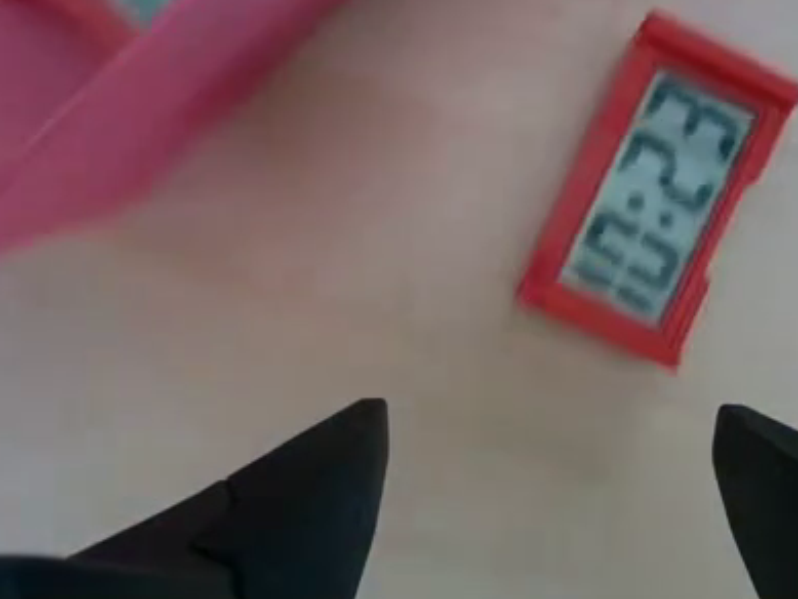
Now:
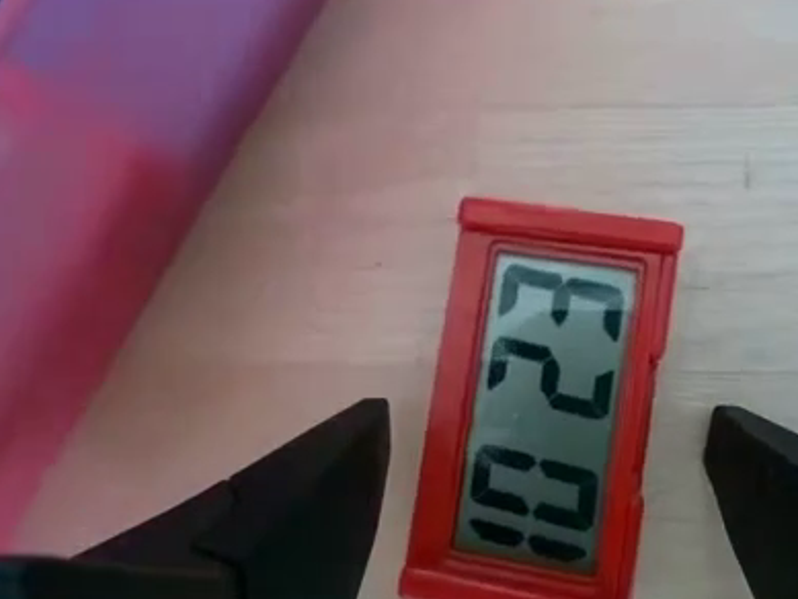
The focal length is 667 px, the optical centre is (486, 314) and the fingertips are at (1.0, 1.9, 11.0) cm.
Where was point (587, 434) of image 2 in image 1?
[681, 224]
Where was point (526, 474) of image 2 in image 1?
[628, 240]
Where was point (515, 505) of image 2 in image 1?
[615, 258]
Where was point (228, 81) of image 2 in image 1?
out of view
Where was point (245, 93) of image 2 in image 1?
out of view
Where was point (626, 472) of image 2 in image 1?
[706, 254]
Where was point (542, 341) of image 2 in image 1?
[670, 145]
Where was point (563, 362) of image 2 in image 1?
[680, 165]
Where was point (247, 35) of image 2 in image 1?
out of view
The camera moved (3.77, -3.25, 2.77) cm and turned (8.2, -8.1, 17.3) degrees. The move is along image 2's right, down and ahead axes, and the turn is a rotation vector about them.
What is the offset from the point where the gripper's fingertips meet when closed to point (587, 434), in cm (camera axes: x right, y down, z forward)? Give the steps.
Match in image 1: (681, 224)
Lens distortion: small
Corrected for the turn = (681, 224) rotated by (-8.2, 8.1, -17.3) degrees = (760, 247)
Parallax in y = 247 − 434 = -187 px
Pixels from centre = 247 − 314 = -67 px
Depth = (focal length × move down − pixels from centre × move ahead) / parallax = (667 × (-3.25) − (-67) × 2.77) / (-187) = (-2167.75 − (-185.59)) / (-187) = -1982.16 / (-187) = 10.6 cm
Right of the camera = (x − centre x) × depth / focal length = (587 − 486) × 10.6 / 667 = 1.6 cm
Down from the camera = (y − centre y) × depth / focal length = (434 − 314) × 10.6 / 667 = 1.9 cm
Offset = (right, down, depth) − fingertips = (1.6, 1.9, 10.6) − (1.0, 1.9, 11.0) = (0.6, 0.0, -0.4) cm
Is that point where the fingertips would close? yes
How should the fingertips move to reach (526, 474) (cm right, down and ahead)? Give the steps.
Match in image 1: (628, 240)
Lens distortion: small
Corrected for the turn = (628, 240) rotated by (-8.2, 8.1, -17.3) degrees = (712, 279)
Parallax in y = 279 − 474 = -195 px
Pixels from centre = 279 − 314 = -35 px
Depth = (focal length × move down − pixels from centre × move ahead) / parallax = (667 × (-3.25) − (-35) × 2.77) / (-195) = (-2167.75 − (-96.95)) / (-195) = -2070.8 / (-195) = 10.6 cm
Right of the camera = (x − centre x) × depth / focal length = (526 − 486) × 10.6 / 667 = 0.6 cm
Down from the camera = (y − centre y) × depth / focal length = (474 − 314) × 10.6 / 667 = 2.5 cm
Offset = (right, down, depth) − fingertips = (0.6, 2.5, 10.6) − (1.0, 1.9, 11.0) = (-0.4, 0.6, -0.4) cm
Is that point where the fingertips would close? yes
